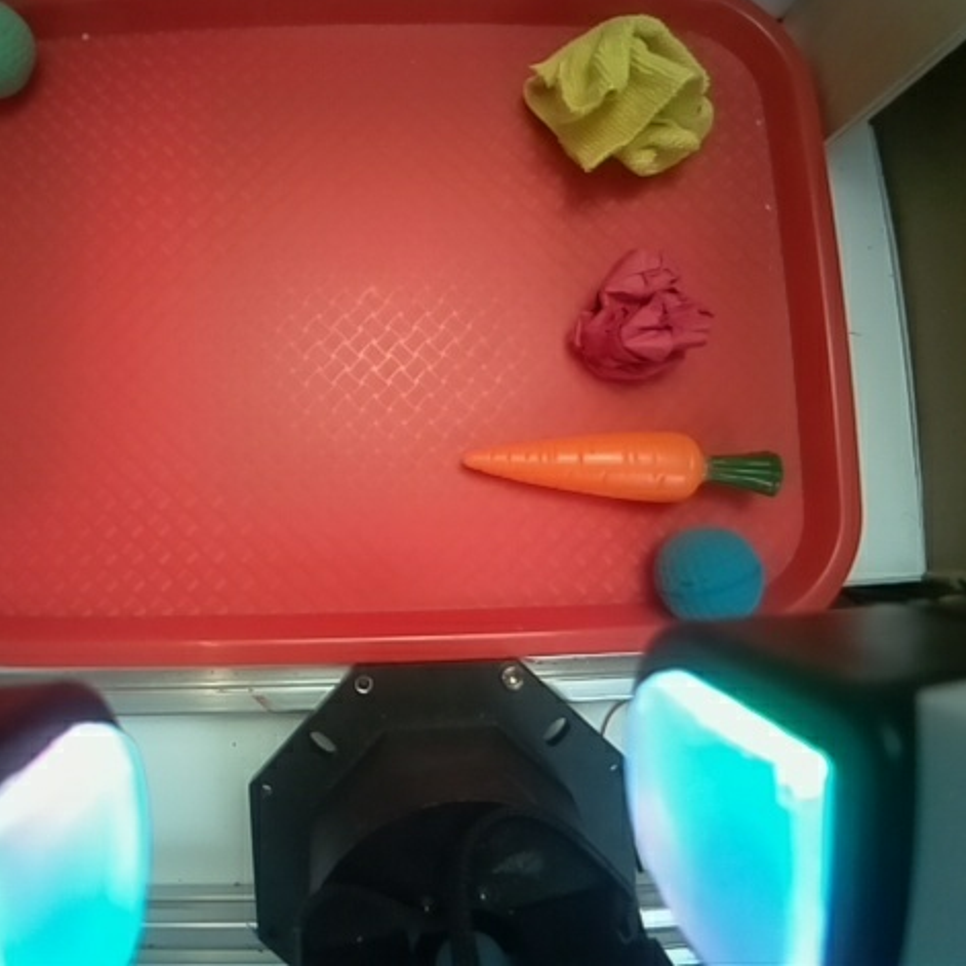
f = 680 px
Q1. Relative to the crumpled pink paper wad @ [640, 320], where is the blue ball @ [710, 569] along the camera's left/right, up/down and forward/back axes?
a. left by 0.02 m, then down by 0.09 m, then back by 0.01 m
b. left by 0.02 m, then up by 0.09 m, then back by 0.01 m
c. right by 0.02 m, then up by 0.09 m, then back by 0.01 m
d. right by 0.02 m, then down by 0.09 m, then back by 0.01 m
A1. d

Q2. The spot occupied by the yellow cloth @ [624, 95] is where the blue ball @ [710, 569] needs to end up; what move in the camera's left/right, up/down and forward/back directions gets it there?
a. left by 0.03 m, then down by 0.18 m, then forward by 0.01 m
b. right by 0.03 m, then down by 0.18 m, then forward by 0.01 m
c. right by 0.03 m, then up by 0.18 m, then forward by 0.01 m
d. left by 0.03 m, then up by 0.18 m, then forward by 0.01 m
A2. d

Q3. Which direction, right or left, would a robot push the red tray @ [222, 392] to get it to the orange carrot?
a. right
b. left
A3. a

Q4. Is the yellow cloth @ [624, 95] too wide to fit between gripper fingers that open to 0.027 m?
a. Yes
b. No
A4. a

